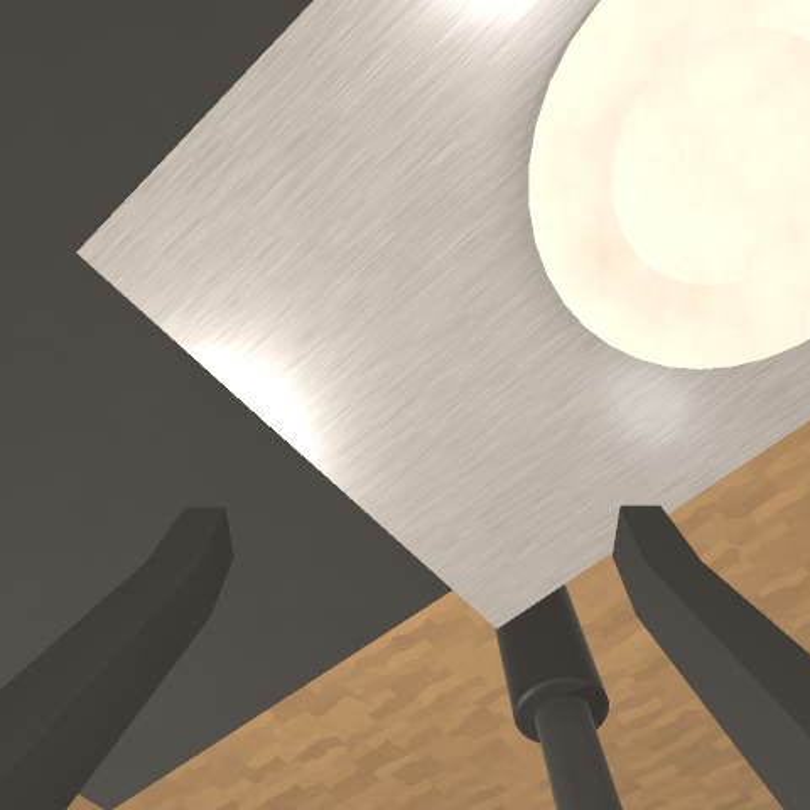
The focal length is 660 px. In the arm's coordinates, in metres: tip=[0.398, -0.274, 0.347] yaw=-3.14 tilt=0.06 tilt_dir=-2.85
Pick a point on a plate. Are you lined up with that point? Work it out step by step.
Plate: pixel (739, 167)
Where the gripper would land: (396, 247)
Error right in the image: about 0.222 m
Error up in the image: about 0.049 m
Image right, in the arm's axes = (cos(yaw), sin(yaw)) = (cos(-3.14), sin(-3.14)) = (-1.000, -0.002)
Image up, in the arm's axes = (-sin(yaw), cos(yaw)) = (0.002, -1.000)
Move = error right * image right + error up * image up = 0.222 * (-1.000, -0.002) + 0.049 * (0.002, -1.000) = (-0.222, -0.049) m
Goal = tip + move = (0.398, -0.274) + (-0.222, -0.049) = (0.176, -0.323) m
Distance to move = sqrt((-0.222)^2 + (-0.049)^2) = 0.227 m
Lined up (within 0.02 m)? 0.227 >= 0.02, so no
